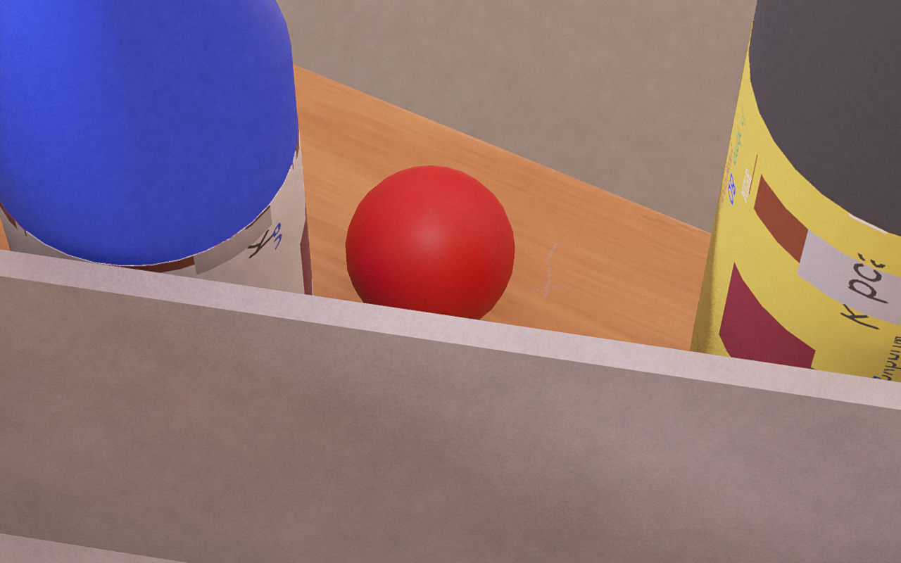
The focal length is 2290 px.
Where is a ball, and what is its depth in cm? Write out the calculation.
Pixel: (431, 244)
Endpoints: (348, 226), (514, 251)
Span in pixels = √((514 - 348)² + (251 - 226)²) = 168 px
Real span ≈ 3.9 cm
Distance = focal length · real span / span in pixels = 2290 · 3.9 / 168 = 53.2 cm
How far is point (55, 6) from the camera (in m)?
0.379
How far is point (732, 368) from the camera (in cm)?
40.6
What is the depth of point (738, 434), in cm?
42.0
